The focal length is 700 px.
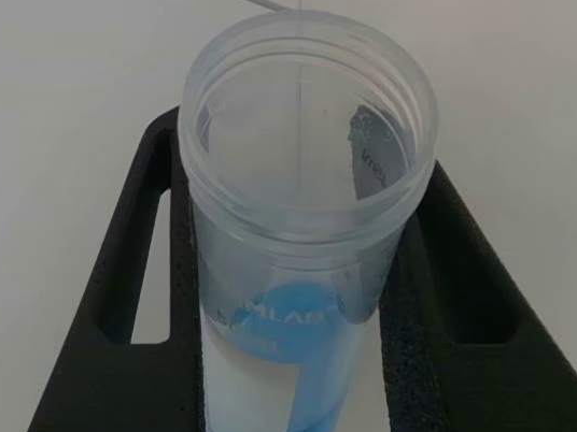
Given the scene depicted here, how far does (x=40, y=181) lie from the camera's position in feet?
1.035

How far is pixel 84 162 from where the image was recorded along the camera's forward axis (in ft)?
1.086

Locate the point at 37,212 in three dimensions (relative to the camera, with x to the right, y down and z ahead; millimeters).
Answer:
(-116, -2, 311)

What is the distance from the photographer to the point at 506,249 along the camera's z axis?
0.316 metres

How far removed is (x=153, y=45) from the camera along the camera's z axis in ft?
1.226

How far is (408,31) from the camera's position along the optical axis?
377mm

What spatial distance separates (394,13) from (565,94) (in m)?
0.119

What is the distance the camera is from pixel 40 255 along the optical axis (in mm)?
307

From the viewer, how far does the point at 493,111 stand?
0.330 meters

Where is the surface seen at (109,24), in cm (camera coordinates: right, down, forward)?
(-9.7, -10.4, 36.0)

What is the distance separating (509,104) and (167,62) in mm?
179

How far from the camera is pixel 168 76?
375 millimetres

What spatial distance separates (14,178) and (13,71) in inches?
2.16

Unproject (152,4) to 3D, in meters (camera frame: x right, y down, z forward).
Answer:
(-0.078, -0.120, 0.380)

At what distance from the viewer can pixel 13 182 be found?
1.008ft

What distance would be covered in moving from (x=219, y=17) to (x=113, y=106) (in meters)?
0.099

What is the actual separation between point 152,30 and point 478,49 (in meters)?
0.173
